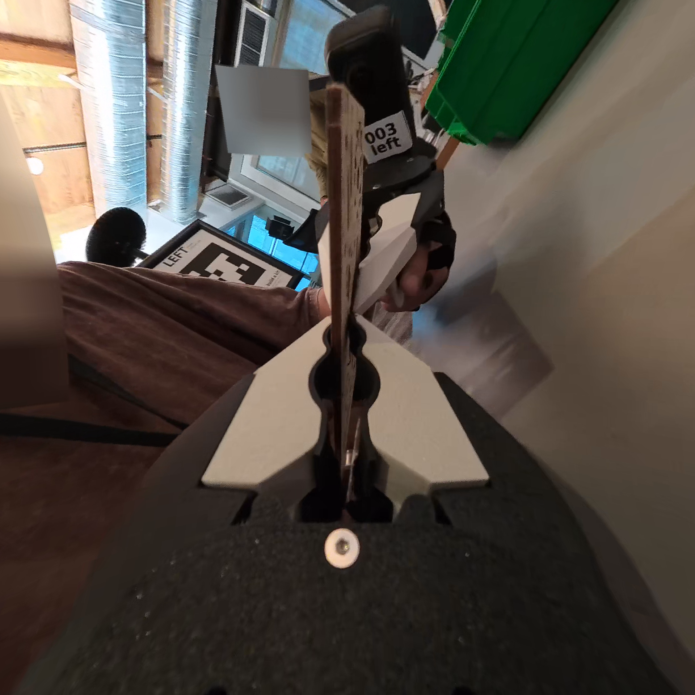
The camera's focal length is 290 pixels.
How far is the surface at column 581, row 102 from where the picture was taken? Answer in a sentence.
Answer:
It's 226 millimeters away.
From where the camera stands, is the sheet at column 346, row 188 or the surface at column 293, row 29 closer? Answer in a sentence.
Answer:
The sheet at column 346, row 188 is closest.
Which one is closer to the lens, the surface at column 557, row 121 or the surface at column 289, row 673, in this image? Answer in a sentence.
Answer:
That would be the surface at column 289, row 673.
From the camera, how far is the surface at column 675, row 299? Tell me briefly.
Answer:
Depth: 103 millimeters.
